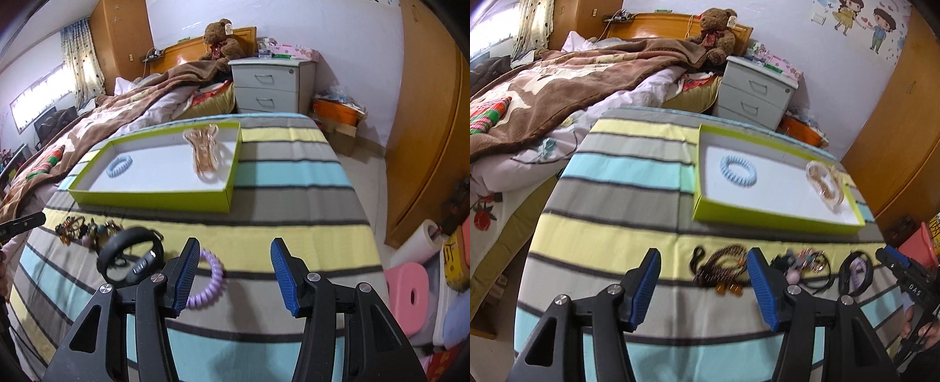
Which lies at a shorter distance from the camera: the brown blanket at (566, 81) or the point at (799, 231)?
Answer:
the point at (799, 231)
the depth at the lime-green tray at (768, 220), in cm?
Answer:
19.5 centimetres
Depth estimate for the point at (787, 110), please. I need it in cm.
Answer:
121.1 centimetres
